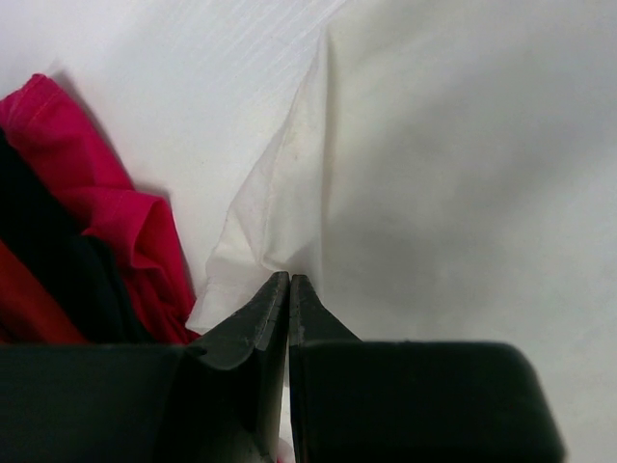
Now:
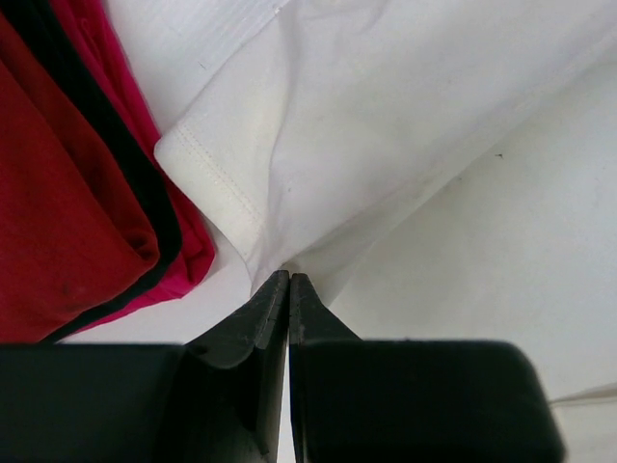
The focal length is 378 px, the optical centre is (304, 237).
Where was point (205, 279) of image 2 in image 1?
out of view
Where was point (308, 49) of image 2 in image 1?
hidden
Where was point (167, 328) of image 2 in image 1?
out of view
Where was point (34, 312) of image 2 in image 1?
out of view
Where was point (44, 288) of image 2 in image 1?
out of view
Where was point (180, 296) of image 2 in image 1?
out of view
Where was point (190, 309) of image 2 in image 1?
out of view
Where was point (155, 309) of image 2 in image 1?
out of view
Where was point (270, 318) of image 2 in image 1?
on the gripper
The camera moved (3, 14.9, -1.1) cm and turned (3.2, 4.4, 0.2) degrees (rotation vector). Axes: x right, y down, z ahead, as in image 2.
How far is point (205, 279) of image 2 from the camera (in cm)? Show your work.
Same point in image 1: out of view, so can't triangulate
Estimated depth ≈ 22.3 cm
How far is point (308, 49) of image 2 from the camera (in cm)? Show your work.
Same point in image 1: hidden, so can't triangulate
Estimated depth ≈ 15.7 cm
